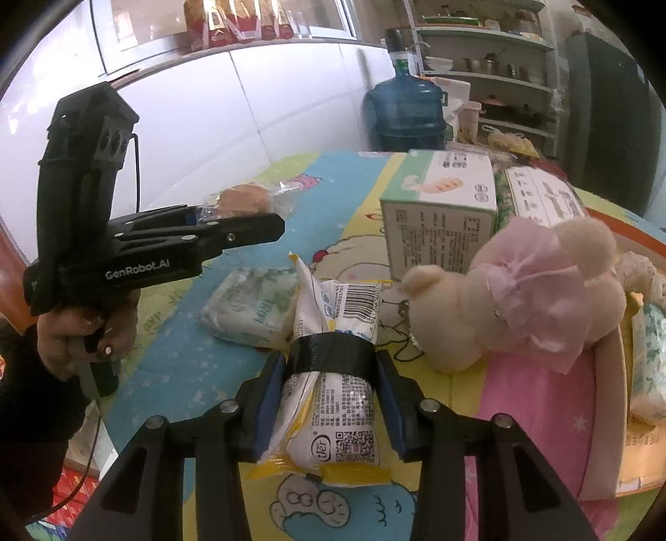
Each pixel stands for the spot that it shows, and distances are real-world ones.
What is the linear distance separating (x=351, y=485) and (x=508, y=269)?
0.10 meters

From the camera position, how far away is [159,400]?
0.15 m

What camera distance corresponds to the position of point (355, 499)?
0.306 feet

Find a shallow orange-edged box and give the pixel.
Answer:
(607, 416)

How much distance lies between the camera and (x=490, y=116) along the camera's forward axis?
1204 mm

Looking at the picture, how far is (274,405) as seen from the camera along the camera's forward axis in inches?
3.66

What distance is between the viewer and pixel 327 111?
0.57m

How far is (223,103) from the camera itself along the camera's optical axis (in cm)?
32.5

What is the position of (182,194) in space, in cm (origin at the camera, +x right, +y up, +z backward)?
(-22.6, 14.7, -32.3)

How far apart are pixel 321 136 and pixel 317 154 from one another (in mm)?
231

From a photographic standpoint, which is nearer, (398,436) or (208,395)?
(398,436)

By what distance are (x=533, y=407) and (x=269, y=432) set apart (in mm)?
133

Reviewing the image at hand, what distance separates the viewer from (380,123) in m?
0.78

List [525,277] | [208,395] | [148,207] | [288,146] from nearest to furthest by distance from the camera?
[525,277], [208,395], [148,207], [288,146]

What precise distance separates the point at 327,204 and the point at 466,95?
1.17 m

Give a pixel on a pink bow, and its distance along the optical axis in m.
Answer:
(520, 291), 0.072 m

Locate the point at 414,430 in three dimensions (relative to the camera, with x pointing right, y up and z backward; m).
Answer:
(0.026, -0.043, -0.067)

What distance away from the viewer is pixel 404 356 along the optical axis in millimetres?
138

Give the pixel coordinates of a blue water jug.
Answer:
(406,112)

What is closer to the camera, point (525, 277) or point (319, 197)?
point (525, 277)
